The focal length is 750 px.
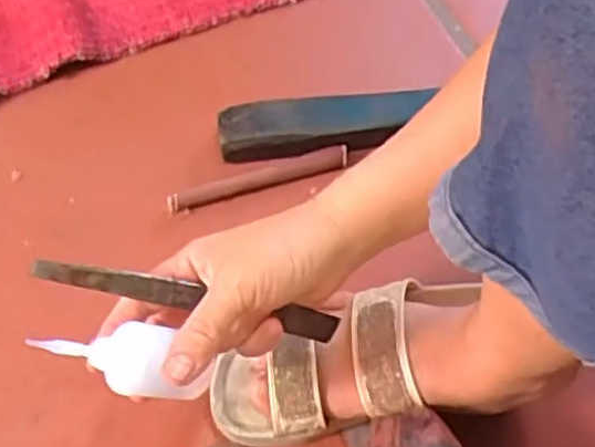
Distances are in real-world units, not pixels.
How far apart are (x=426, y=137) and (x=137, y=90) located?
31.1 cm

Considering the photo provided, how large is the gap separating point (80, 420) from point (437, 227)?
0.329 metres

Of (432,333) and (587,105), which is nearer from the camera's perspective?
(587,105)

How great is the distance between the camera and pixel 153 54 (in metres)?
0.638

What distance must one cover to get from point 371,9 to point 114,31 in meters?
0.235

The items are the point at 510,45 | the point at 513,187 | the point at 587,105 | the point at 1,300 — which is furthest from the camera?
the point at 1,300

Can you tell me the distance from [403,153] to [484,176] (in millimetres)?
147

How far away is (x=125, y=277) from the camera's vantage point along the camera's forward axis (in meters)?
0.390

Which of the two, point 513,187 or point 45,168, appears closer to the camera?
point 513,187

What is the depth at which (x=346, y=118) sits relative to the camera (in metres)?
0.589

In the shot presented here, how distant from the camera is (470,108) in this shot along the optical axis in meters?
0.394

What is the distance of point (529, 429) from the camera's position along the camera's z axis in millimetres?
516

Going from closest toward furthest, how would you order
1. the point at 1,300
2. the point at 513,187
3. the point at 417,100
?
the point at 513,187 → the point at 1,300 → the point at 417,100

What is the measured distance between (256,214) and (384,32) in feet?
0.727

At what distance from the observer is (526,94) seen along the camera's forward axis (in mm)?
210

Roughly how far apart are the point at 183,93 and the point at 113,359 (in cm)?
31.9

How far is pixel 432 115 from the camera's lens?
1.320 ft

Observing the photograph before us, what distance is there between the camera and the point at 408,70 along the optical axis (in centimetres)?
68.5

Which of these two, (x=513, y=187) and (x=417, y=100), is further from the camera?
(x=417, y=100)

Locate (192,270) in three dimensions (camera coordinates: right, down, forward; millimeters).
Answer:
(-57, 25, 406)

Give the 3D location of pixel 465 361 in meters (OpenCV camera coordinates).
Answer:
(0.096, 0.079, 0.435)

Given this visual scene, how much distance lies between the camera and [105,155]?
0.597m

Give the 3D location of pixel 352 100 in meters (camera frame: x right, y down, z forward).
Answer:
(0.044, -0.100, 0.598)
